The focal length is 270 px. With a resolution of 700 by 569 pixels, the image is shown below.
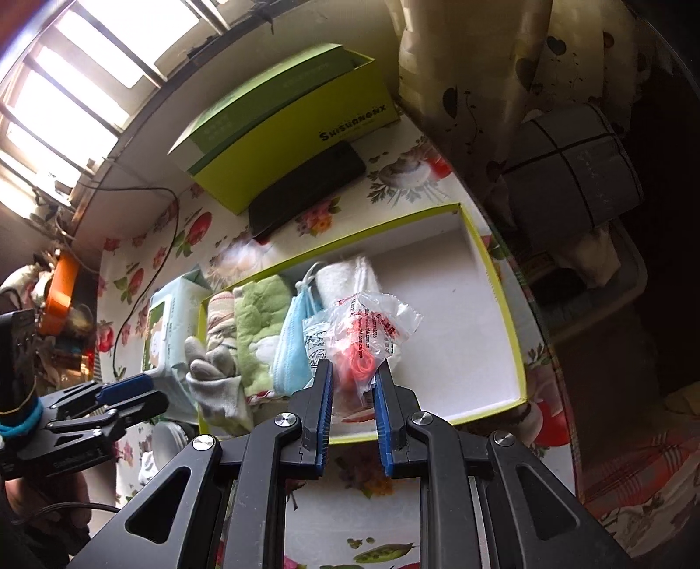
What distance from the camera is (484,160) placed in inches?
12.39

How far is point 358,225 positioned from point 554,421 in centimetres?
24.6

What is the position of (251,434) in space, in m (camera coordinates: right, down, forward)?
(-0.030, 0.042, 0.071)

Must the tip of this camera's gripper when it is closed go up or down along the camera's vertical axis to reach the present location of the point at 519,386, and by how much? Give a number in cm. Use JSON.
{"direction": "down", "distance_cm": 1.9}

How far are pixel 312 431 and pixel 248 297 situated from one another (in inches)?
6.99

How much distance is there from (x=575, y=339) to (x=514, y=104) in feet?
1.498

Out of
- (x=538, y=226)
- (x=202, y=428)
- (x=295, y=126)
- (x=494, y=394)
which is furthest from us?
(x=538, y=226)

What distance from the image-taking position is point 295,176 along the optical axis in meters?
0.322

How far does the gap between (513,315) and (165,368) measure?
323mm

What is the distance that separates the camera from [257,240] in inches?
12.54

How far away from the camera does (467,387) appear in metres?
0.171

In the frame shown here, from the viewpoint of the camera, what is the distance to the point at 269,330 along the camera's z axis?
8.76 inches

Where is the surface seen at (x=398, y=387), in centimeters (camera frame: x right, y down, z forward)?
(1.9, 3.5, 9.9)

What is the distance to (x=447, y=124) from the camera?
0.286 m

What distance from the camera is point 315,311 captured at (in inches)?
8.12

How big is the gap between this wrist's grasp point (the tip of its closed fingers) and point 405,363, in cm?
8.0

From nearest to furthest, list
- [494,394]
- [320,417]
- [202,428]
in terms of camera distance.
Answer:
1. [320,417]
2. [494,394]
3. [202,428]

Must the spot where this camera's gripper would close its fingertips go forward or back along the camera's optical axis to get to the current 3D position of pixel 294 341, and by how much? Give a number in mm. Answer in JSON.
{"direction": "forward", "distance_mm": 68}

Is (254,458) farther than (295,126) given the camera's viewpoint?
No

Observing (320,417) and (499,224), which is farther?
(499,224)

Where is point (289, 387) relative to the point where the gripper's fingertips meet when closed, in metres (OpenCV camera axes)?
(-0.044, 0.027, 0.053)

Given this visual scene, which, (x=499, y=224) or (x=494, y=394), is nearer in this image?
(x=494, y=394)

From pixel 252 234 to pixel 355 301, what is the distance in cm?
23.8

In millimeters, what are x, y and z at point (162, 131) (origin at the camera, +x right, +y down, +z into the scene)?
(-346, -307, 336)

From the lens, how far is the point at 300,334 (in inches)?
7.84

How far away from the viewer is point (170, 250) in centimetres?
43.5

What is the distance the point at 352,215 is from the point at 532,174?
34.5 cm
